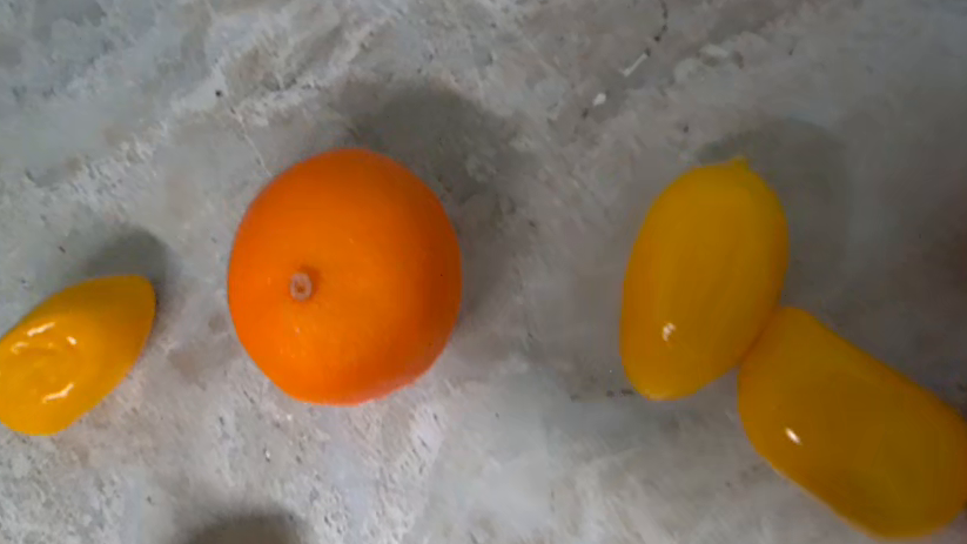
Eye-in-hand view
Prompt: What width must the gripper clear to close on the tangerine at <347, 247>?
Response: That'd be about 41 millimeters.

